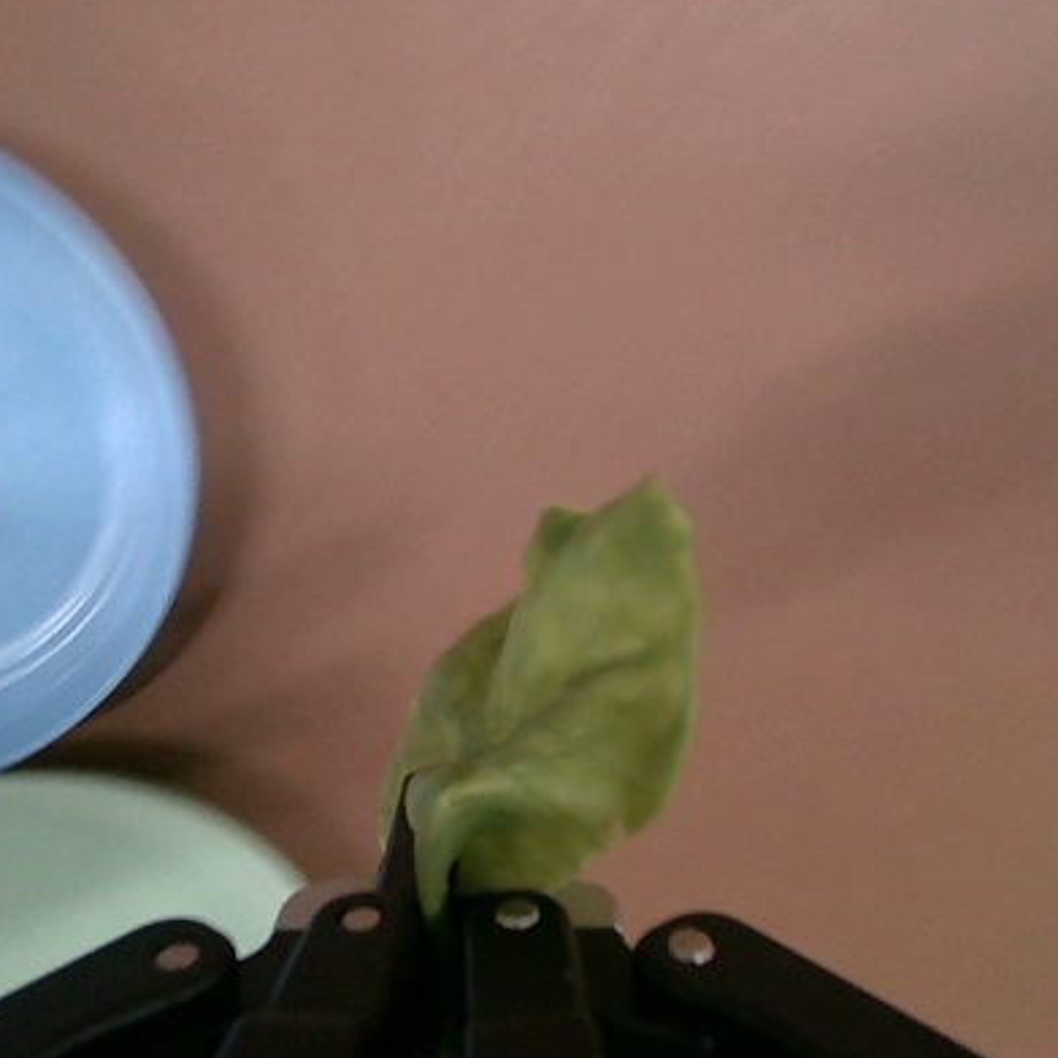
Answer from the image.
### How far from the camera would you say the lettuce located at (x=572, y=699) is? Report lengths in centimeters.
Maybe 14 cm.

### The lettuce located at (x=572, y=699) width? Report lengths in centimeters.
4 cm wide.

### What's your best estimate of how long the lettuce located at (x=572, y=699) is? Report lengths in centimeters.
About 7 cm.

